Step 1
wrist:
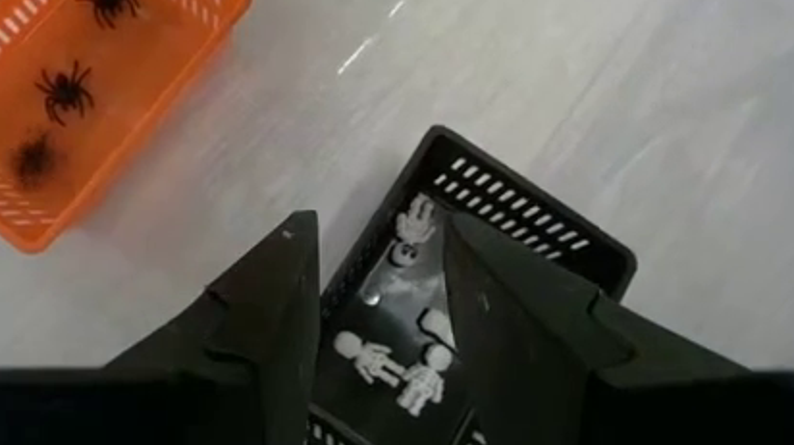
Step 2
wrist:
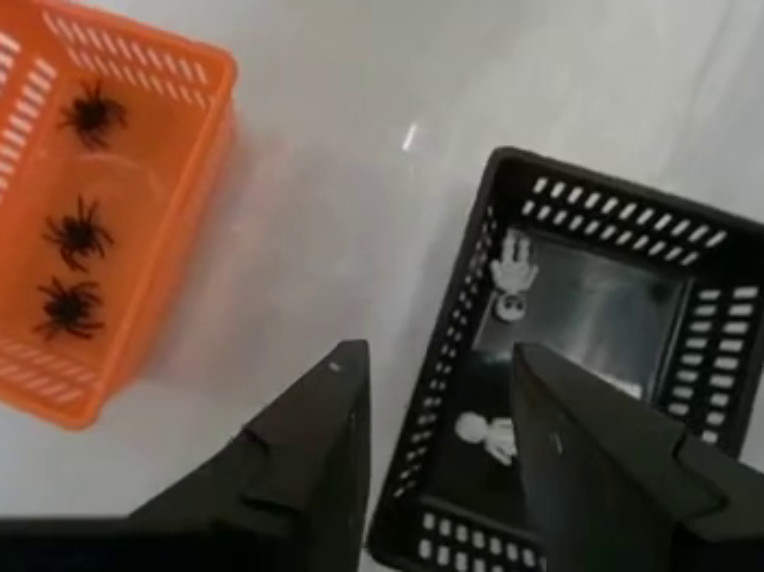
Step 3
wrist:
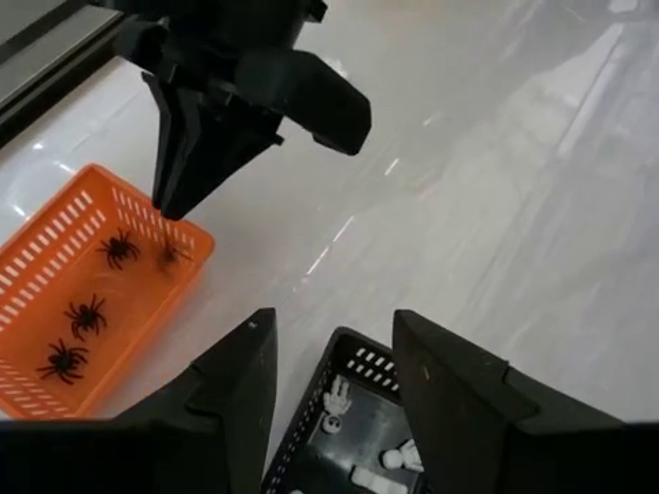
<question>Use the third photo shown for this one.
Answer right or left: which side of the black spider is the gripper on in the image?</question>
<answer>right</answer>
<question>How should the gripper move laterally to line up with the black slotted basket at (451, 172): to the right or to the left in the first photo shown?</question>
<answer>right</answer>
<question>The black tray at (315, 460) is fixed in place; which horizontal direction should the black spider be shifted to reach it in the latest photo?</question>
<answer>right</answer>
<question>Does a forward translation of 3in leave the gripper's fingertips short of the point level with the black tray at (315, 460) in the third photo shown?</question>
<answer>Yes</answer>
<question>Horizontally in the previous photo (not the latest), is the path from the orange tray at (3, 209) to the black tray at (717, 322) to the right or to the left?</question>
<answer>right</answer>
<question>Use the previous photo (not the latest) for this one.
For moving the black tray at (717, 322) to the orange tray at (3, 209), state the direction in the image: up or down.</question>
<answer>up</answer>
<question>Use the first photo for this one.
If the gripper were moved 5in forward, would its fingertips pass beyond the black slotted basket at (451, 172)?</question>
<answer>No</answer>
